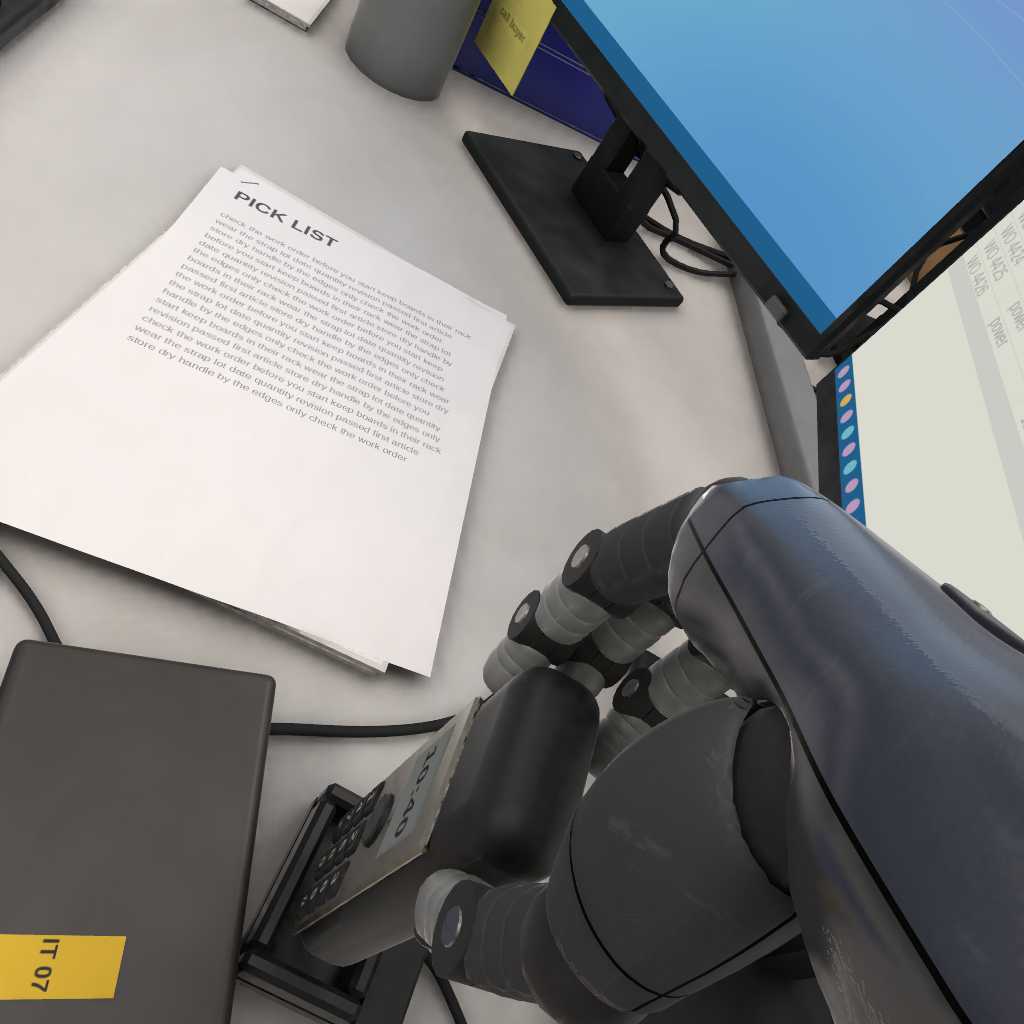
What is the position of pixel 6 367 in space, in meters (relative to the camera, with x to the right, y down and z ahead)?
(-0.235, -0.067, 0.363)

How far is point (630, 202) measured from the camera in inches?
25.71

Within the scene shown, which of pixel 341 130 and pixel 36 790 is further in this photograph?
pixel 341 130

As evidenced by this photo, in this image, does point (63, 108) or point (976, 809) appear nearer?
point (976, 809)

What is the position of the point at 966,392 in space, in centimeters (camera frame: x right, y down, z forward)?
(19.9, -5.2, 34.3)

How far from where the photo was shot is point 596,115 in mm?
799

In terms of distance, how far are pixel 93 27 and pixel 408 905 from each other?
1.990 feet

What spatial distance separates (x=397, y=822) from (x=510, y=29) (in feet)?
2.182

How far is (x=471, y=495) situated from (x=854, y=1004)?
39.1 centimetres

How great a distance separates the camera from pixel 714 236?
0.537 metres

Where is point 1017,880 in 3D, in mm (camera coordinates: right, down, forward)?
(41, 30, 64)

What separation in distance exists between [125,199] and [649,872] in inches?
19.39

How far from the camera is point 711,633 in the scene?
0.116 metres

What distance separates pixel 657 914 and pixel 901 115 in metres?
0.473

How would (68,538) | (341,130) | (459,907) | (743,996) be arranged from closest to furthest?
(459,907) < (68,538) < (743,996) < (341,130)

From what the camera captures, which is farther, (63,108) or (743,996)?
(63,108)

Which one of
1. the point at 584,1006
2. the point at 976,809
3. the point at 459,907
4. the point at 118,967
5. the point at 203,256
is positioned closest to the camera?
the point at 976,809

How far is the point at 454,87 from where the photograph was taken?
73.8cm

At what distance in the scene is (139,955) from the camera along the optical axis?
9.31 inches

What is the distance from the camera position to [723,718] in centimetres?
9.7

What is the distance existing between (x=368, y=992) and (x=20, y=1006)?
10.7 cm

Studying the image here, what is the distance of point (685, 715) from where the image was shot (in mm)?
103

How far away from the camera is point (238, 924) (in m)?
0.253
